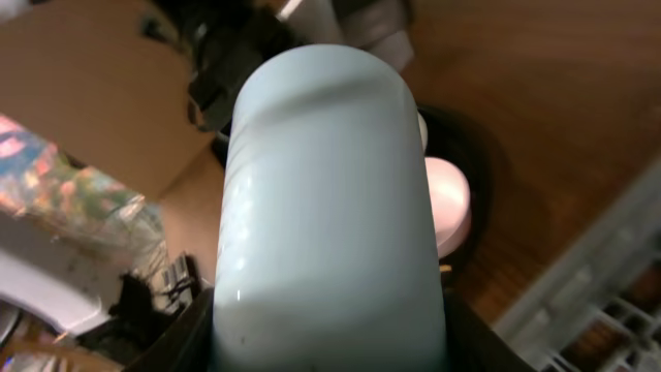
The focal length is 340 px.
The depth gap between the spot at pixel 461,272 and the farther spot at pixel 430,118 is 127 mm.
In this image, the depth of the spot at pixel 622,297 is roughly 247 mm.
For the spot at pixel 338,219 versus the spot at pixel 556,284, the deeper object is the spot at pixel 556,284.
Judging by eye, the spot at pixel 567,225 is 301 mm from the camera.
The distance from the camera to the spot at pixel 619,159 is 305 mm.
